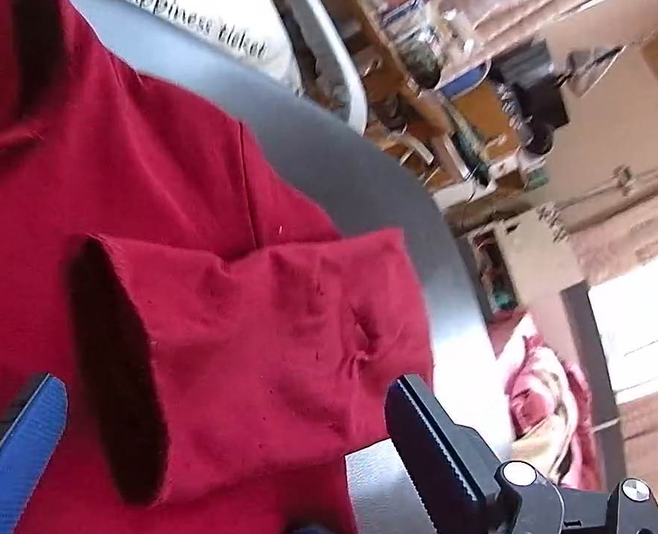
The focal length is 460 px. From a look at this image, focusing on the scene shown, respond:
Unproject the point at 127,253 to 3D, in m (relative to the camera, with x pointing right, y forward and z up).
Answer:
(-0.066, 0.139, 0.004)

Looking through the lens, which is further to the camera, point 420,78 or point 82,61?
point 420,78

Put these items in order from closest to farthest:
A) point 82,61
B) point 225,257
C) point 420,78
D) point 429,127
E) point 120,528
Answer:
point 120,528
point 82,61
point 225,257
point 420,78
point 429,127

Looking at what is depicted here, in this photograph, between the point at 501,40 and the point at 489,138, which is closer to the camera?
the point at 501,40

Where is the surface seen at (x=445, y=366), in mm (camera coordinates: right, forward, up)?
(137, 504, -113)

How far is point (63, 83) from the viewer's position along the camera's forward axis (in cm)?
13.4

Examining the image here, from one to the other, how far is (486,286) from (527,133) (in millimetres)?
977

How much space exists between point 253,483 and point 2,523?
0.378 ft

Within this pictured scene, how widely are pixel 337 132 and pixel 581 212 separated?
283.0 centimetres

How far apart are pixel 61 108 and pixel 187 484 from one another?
0.451 feet

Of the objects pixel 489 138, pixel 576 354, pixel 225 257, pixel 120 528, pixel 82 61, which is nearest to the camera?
pixel 120 528

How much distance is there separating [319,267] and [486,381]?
537mm

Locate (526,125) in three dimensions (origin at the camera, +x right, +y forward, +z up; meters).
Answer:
(1.090, 2.201, 0.721)

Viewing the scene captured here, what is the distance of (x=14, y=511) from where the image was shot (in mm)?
65

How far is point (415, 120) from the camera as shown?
1308 mm

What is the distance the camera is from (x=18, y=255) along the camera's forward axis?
114mm

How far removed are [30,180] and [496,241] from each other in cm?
291.5

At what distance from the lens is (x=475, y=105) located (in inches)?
79.44

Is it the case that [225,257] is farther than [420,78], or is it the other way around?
[420,78]

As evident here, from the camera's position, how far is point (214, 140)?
0.221m

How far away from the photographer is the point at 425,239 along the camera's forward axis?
0.618 m

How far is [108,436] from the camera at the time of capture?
0.402ft

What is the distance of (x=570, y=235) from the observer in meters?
2.717
